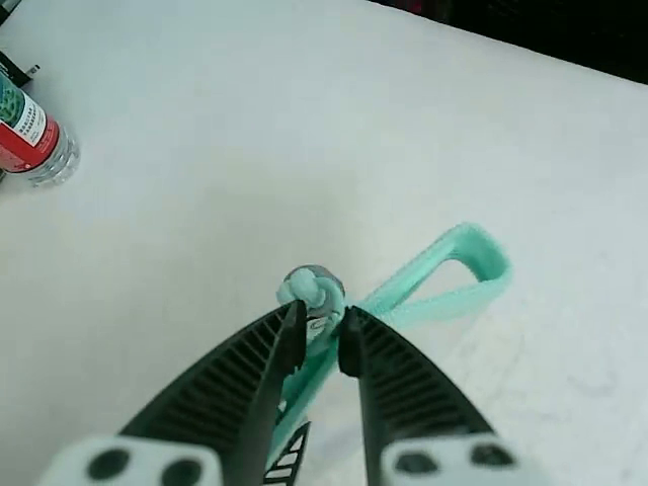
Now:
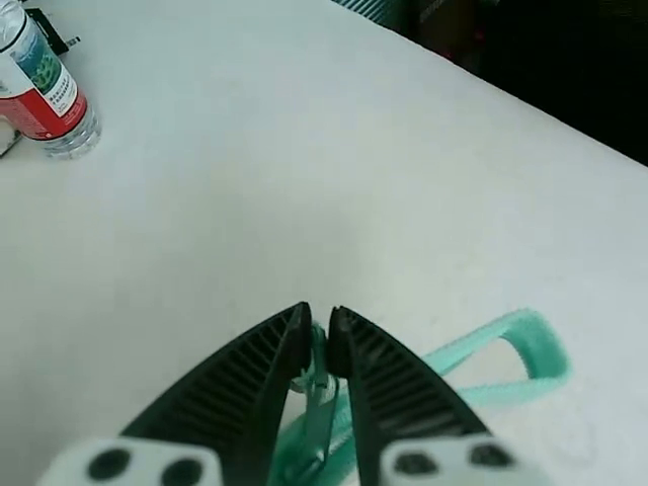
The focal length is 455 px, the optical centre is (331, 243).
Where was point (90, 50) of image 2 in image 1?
[54, 74]
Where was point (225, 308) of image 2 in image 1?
[227, 302]
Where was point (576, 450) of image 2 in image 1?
[595, 380]
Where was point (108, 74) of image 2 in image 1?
[75, 94]
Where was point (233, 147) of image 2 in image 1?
[208, 143]
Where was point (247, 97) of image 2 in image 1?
[213, 91]
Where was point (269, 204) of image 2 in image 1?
[253, 192]
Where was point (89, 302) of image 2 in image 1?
[97, 319]
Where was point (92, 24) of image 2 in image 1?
[52, 49]
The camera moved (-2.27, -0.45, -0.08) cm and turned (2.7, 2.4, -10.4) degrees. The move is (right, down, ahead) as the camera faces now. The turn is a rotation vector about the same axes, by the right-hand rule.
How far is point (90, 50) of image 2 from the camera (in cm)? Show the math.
Match in image 1: (54, 74)
Lens distortion: small
Without the rotation = (54, 74) rotated by (-2.7, -2.4, 10.4) degrees = (67, 45)
Parallax in x = 67 - 90 = -23 px
Pixels from centre = 67 - 331 = -264 px
Depth = (focal length * move right - pixels from centre * move ahead) / parallax = (455 * (-2.27) - (-264) * (-0.08)) / (-23) = (-1032.85 - 21.12) / (-23) = -1053.97 / (-23) = 45.8 cm
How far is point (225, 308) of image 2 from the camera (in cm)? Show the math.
Match in image 1: (227, 302)
Lens distortion: small
Without the rotation = (227, 302) rotated by (-2.7, -2.4, 10.4) degrees = (195, 303)
Parallax in x = 195 - 225 = -30 px
Pixels from centre = 195 - 331 = -136 px
Depth = (focal length * move right - pixels from centre * move ahead) / parallax = (455 * (-2.27) - (-136) * (-0.08)) / (-30) = (-1032.85 - 10.88) / (-30) = -1043.73 / (-30) = 34.8 cm
